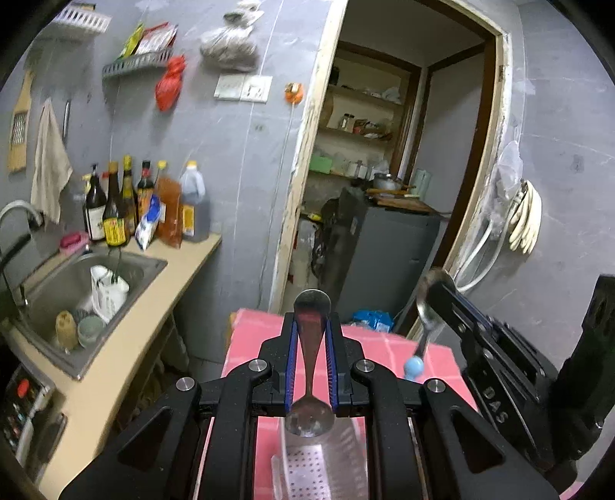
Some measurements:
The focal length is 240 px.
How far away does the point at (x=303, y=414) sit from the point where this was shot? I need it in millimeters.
116mm

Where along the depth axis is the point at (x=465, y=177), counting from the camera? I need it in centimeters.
79.4cm

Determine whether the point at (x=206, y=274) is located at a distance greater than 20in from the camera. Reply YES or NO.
YES

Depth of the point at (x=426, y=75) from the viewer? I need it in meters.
1.311m

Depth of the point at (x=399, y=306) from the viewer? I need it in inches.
55.5in

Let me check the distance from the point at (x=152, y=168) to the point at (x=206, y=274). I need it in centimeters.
44.9cm

